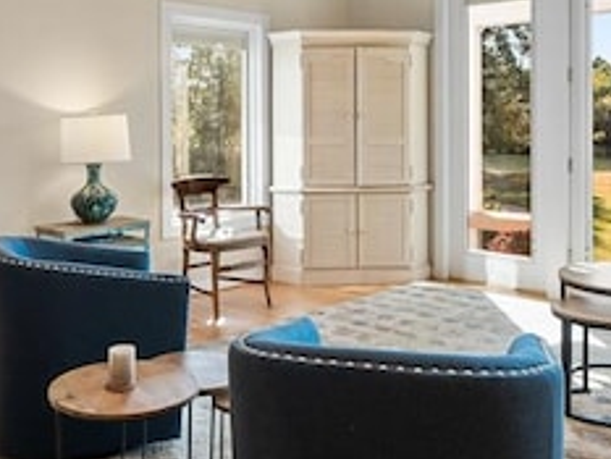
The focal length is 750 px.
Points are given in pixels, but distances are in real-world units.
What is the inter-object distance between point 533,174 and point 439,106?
94cm

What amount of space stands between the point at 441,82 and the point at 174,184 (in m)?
2.32

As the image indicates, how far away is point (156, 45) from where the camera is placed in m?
5.16

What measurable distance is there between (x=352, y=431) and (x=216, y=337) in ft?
10.4

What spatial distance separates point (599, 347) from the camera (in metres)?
4.39

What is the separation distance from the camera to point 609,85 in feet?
17.2

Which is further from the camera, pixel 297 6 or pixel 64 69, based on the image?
pixel 297 6

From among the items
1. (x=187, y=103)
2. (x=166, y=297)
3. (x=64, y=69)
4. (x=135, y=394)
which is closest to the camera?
(x=135, y=394)

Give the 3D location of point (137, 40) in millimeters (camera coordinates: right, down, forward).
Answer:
(-1169, -1314, 5039)

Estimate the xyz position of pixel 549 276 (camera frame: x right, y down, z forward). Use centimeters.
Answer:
(174, 31, 565)

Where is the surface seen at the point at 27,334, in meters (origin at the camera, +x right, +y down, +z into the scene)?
(-1.00, 0.37, 2.68)

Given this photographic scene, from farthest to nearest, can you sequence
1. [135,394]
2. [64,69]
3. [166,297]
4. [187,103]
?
1. [187,103]
2. [64,69]
3. [166,297]
4. [135,394]

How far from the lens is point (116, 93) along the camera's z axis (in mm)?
4957

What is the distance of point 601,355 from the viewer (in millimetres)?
4241

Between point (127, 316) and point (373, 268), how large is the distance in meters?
3.47

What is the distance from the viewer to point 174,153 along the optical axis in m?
5.43

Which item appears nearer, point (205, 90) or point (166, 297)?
point (166, 297)

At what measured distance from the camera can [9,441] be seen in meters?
2.79

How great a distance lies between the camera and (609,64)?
17.1 feet

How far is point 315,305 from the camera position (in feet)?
17.6

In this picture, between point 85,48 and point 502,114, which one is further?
point 502,114

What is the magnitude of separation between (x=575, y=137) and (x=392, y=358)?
4.41 metres

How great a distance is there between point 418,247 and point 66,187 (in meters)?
2.85
